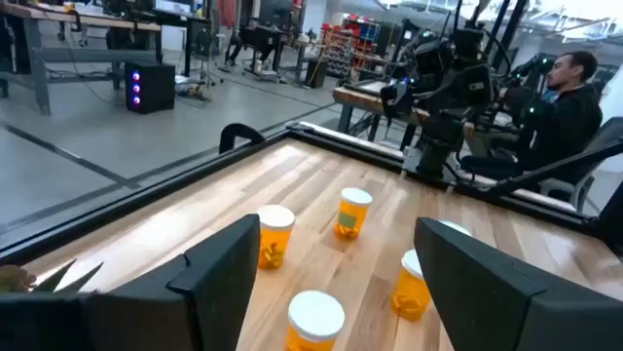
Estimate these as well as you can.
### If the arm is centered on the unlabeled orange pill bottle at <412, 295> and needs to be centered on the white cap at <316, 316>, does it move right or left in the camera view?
left

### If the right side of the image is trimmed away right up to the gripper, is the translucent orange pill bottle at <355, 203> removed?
yes

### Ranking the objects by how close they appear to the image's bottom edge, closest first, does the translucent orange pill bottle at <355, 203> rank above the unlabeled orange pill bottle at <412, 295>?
no

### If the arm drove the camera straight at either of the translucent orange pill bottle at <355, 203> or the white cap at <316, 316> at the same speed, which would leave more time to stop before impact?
the translucent orange pill bottle

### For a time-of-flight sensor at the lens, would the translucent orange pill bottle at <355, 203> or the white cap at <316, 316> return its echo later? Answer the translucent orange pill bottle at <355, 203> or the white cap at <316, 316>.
the translucent orange pill bottle

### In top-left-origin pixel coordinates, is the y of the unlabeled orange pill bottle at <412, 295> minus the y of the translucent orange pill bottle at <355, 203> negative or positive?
positive

